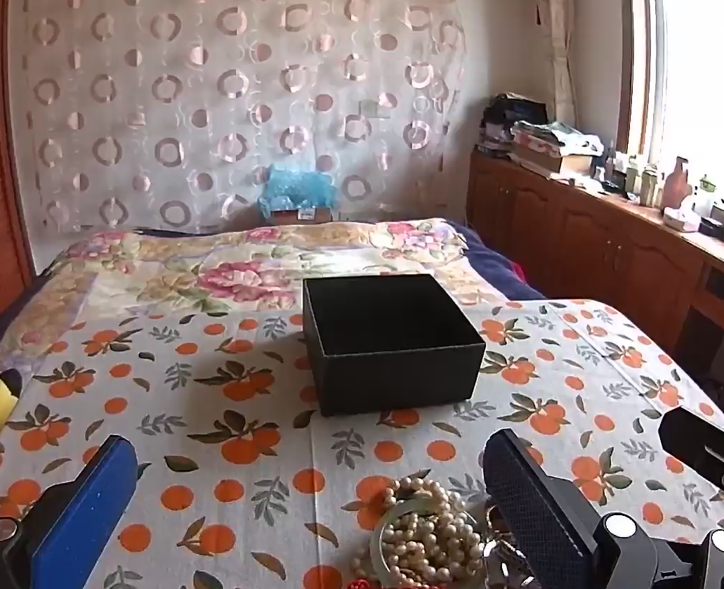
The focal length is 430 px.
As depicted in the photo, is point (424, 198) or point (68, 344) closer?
point (68, 344)

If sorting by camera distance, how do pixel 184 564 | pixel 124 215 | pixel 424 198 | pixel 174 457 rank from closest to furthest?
1. pixel 184 564
2. pixel 174 457
3. pixel 124 215
4. pixel 424 198

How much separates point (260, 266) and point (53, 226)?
56.03 inches

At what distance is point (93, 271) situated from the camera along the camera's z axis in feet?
3.610

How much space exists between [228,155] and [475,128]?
135.2 centimetres

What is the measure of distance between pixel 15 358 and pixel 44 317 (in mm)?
191

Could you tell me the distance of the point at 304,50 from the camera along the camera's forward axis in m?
1.868

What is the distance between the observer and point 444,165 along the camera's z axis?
229.1 cm

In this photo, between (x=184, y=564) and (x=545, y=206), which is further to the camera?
(x=545, y=206)

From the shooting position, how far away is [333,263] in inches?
52.43

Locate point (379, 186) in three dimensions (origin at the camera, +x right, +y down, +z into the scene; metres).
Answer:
(0.100, -0.571, 2.248)

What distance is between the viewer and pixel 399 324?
0.427 m

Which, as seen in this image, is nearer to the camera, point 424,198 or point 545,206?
point 545,206

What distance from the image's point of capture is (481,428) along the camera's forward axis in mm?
319

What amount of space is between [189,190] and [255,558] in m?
2.072

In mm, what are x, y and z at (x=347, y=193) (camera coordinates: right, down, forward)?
(-71, -530, 2238)

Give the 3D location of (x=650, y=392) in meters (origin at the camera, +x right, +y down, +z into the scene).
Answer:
(0.300, 0.094, 0.364)

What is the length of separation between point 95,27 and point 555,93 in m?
2.309

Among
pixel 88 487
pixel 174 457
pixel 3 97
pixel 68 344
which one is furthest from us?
pixel 3 97

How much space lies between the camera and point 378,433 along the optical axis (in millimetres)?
308

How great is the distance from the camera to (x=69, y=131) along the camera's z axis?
1661 millimetres

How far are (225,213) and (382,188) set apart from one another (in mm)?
828

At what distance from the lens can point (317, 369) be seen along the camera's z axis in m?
0.329
